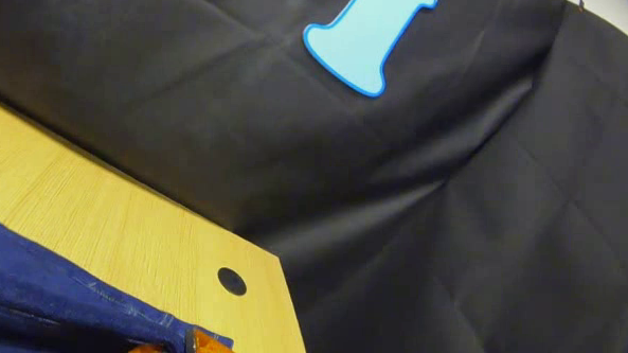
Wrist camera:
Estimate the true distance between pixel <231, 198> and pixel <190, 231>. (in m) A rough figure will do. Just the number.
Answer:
0.11
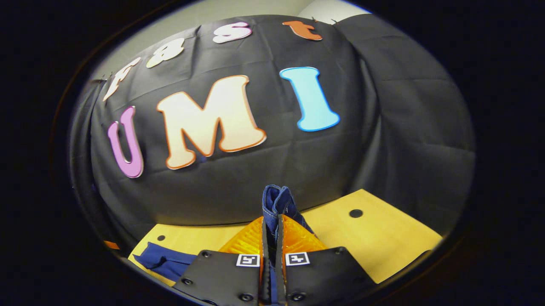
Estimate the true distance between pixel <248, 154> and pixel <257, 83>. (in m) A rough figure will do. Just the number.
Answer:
0.27
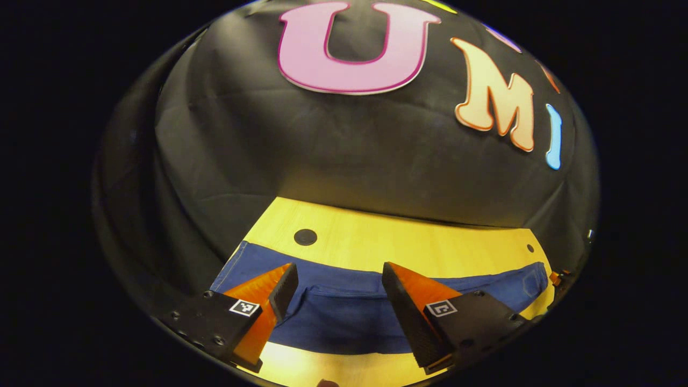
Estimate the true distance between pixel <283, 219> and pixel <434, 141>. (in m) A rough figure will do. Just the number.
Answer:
0.42
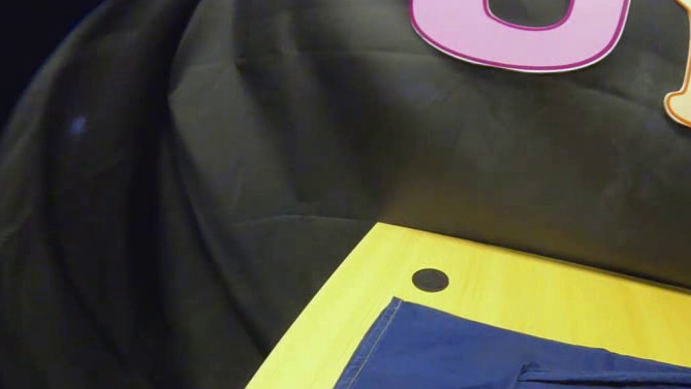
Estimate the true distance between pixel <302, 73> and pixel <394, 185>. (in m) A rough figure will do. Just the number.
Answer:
0.27
